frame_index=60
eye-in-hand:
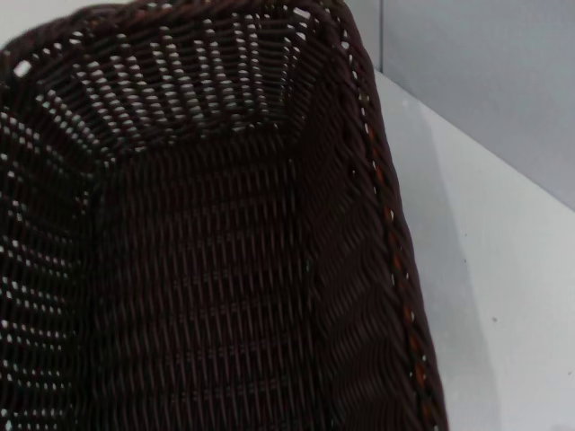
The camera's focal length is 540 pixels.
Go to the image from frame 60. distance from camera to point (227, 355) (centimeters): 35.1
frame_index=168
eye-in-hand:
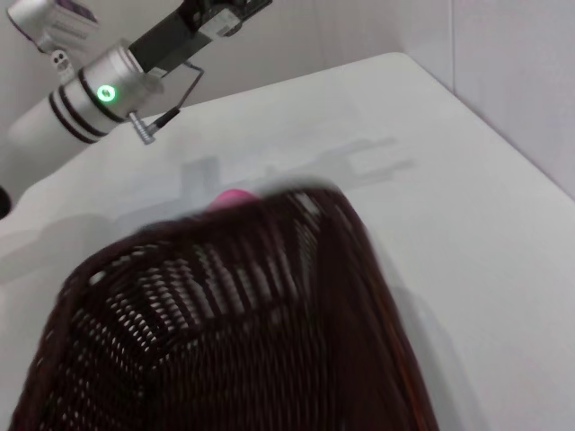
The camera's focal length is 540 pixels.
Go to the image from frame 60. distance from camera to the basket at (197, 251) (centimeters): 38.4
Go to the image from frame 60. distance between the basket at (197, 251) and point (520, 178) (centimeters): 22.8
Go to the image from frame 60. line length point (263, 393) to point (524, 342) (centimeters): 16.1
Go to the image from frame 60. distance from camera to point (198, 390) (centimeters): 34.4
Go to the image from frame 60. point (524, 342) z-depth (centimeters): 33.0
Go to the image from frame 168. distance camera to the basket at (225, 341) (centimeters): 46.3
